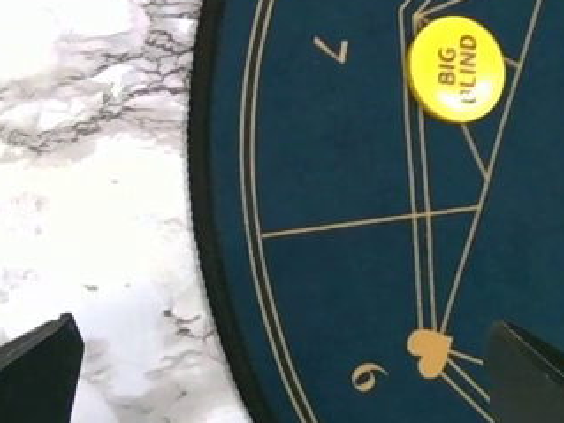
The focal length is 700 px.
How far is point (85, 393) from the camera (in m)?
0.283
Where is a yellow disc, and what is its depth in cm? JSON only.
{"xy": [457, 66], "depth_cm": 32.8}
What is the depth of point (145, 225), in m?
0.292
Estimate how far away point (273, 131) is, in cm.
30.5
